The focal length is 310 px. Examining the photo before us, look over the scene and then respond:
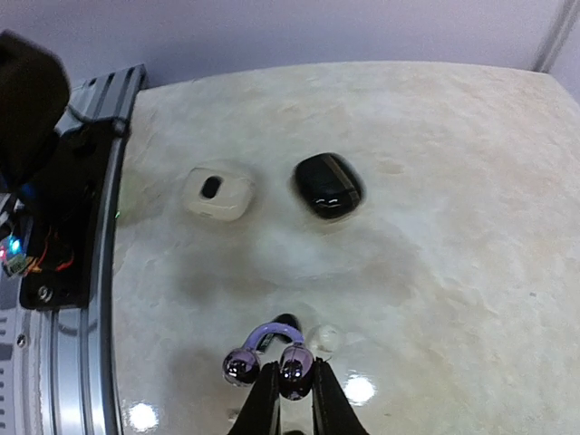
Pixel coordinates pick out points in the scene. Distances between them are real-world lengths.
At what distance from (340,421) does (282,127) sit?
10.15 inches

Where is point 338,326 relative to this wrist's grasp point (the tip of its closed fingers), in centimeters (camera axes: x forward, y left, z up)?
(9.4, -2.9, -1.8)

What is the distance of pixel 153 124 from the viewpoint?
0.929ft

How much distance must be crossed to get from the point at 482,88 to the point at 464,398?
38.0cm

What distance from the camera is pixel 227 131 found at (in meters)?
0.277

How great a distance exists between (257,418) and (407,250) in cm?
18.2

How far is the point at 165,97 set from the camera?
0.308 meters

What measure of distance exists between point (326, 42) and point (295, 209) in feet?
0.893

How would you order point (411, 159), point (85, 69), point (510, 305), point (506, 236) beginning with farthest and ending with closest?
1. point (85, 69)
2. point (411, 159)
3. point (506, 236)
4. point (510, 305)

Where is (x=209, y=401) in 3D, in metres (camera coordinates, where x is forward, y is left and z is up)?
(0.159, 0.049, -0.111)

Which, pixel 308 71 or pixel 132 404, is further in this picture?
pixel 308 71

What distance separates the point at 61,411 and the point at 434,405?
0.822 ft

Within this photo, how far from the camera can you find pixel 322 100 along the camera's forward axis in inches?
12.01

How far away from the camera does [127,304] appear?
0.188 meters

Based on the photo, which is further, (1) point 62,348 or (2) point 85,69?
(2) point 85,69

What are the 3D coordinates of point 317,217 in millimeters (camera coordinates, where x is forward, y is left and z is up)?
(230, -19, -1)

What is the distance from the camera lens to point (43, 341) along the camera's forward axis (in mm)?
166

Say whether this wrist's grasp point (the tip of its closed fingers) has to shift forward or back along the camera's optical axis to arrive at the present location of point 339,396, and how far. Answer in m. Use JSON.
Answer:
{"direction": "back", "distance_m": 0.024}

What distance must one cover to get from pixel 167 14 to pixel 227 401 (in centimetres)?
40.5

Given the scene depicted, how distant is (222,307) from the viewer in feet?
0.630

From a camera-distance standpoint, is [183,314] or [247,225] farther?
[247,225]

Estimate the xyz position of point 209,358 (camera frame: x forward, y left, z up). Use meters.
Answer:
(0.174, 0.051, -0.088)

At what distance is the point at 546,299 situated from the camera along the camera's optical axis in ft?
0.628

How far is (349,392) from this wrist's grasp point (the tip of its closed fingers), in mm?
96

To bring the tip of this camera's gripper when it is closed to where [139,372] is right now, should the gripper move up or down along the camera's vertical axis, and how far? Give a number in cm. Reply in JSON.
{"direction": "down", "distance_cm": 4.8}

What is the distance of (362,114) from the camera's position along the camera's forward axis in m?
0.295

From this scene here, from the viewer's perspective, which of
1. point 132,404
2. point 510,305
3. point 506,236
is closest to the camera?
point 132,404
